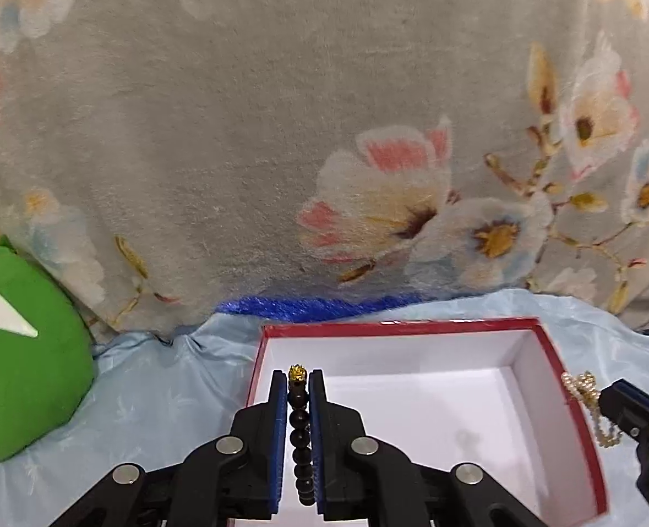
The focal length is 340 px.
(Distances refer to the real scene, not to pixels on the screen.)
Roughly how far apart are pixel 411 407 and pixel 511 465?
0.475 feet

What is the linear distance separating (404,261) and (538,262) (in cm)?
23.2

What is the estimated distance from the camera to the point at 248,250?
16.10 inches

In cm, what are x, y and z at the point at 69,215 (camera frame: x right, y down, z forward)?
(-30.9, -6.6, 32.8)

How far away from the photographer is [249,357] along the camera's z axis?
1.414 feet

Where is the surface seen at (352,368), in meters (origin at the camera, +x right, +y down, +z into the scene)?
(0.035, 0.125, 0.392)

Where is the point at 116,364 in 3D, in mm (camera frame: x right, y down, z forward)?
(-311, 149, 424)

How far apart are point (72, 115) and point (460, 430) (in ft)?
1.83

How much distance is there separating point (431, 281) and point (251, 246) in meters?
0.25

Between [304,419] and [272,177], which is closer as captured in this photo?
[304,419]

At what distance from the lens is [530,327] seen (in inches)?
13.81

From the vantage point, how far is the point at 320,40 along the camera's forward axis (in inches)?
10.14

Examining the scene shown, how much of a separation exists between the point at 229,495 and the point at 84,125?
0.37 meters

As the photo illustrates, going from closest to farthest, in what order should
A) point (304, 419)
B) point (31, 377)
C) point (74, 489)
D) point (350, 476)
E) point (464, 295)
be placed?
point (350, 476)
point (304, 419)
point (74, 489)
point (31, 377)
point (464, 295)

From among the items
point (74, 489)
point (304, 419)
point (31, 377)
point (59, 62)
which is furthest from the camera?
point (31, 377)

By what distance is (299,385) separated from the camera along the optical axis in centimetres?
11.9

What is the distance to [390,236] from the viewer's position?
1.338 feet

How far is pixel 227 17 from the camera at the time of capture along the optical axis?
0.772 ft

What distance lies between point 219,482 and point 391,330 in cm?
31.4

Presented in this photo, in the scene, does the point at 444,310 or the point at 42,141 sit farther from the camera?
the point at 444,310

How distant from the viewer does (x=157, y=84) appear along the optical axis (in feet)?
0.87

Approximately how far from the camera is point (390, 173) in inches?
13.82

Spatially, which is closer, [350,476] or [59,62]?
[350,476]
